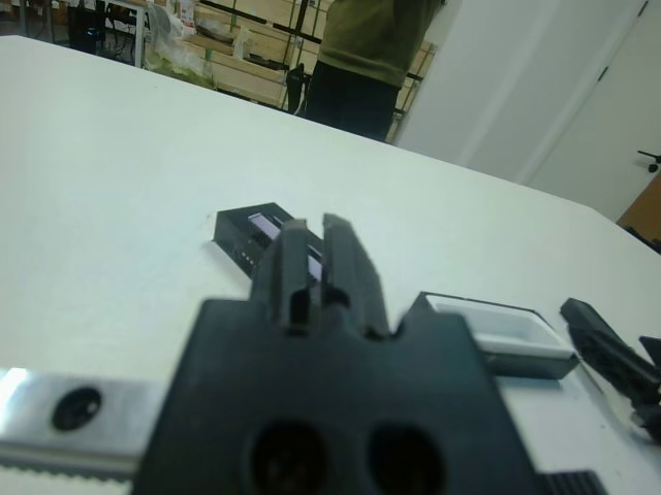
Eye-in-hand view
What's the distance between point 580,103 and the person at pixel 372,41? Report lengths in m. about 2.248 metres
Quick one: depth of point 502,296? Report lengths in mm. about 293 millimetres
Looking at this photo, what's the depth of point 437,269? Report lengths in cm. about 29.7 centimetres
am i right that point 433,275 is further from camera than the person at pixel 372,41 no
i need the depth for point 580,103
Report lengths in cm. about 221.7 centimetres
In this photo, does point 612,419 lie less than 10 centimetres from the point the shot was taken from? no
